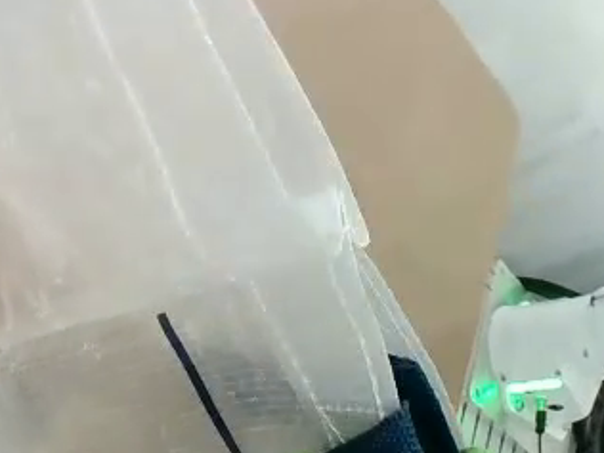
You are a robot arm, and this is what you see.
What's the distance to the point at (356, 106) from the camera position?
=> Around 613 mm
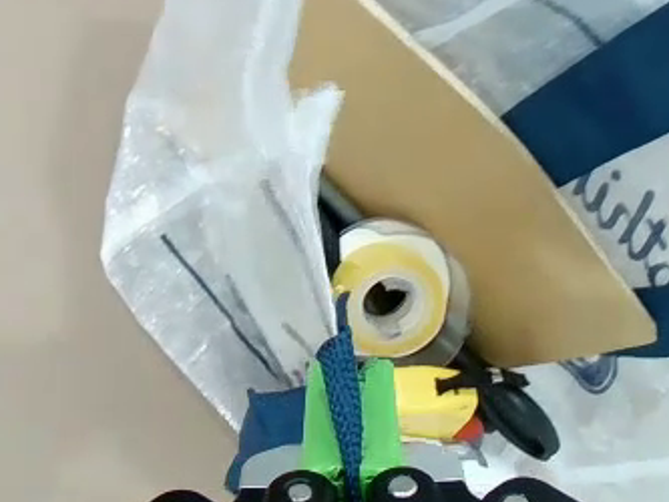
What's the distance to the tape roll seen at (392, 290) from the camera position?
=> Around 314 mm
